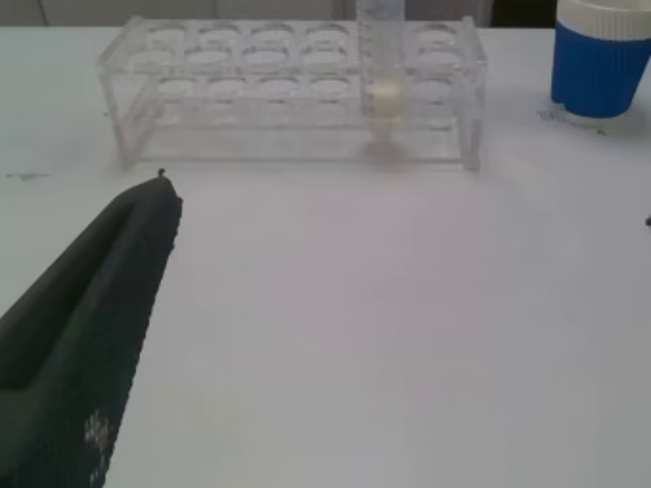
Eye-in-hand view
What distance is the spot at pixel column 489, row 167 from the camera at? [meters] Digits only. 0.408
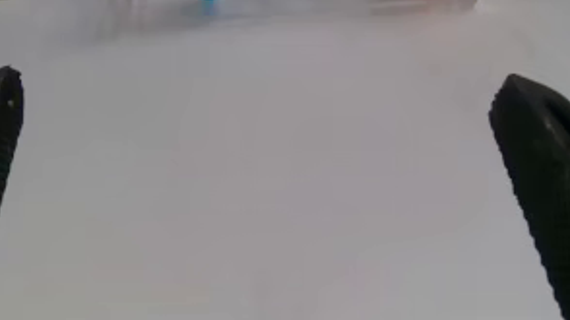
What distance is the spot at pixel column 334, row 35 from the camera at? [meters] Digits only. 0.398
